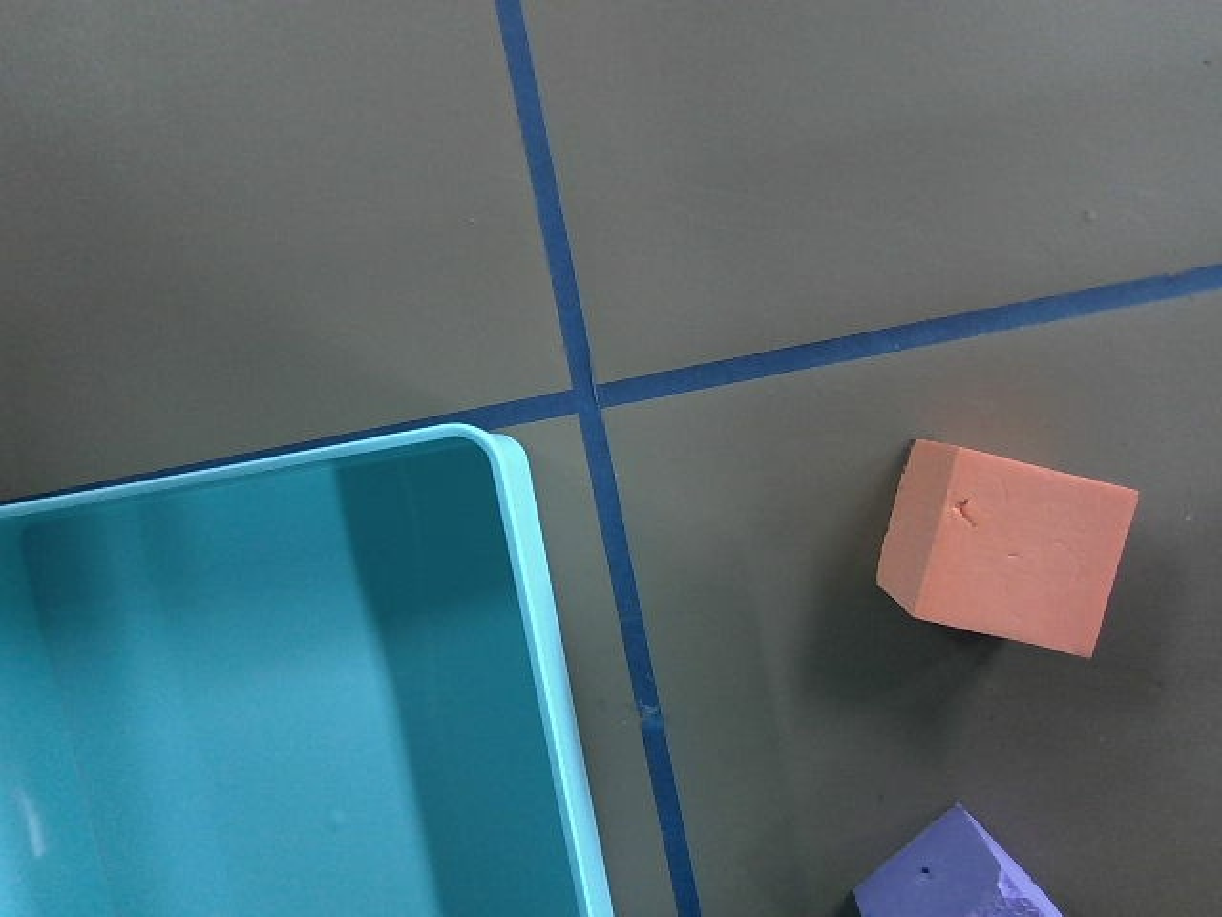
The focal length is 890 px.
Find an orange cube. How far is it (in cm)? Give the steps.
Location: (999, 545)
Edge pixels: (983, 630), (1025, 463)
Size in the image = sqrt((1025 - 983)**2 + (630 - 463)**2) = 172 px
Real size ~ 5.9 cm
Depth = focal length * real size / size in the image = 890 * 5.9 / 172 = 30.5 cm
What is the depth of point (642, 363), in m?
0.36
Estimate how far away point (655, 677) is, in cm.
37.5
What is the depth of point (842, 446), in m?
0.36
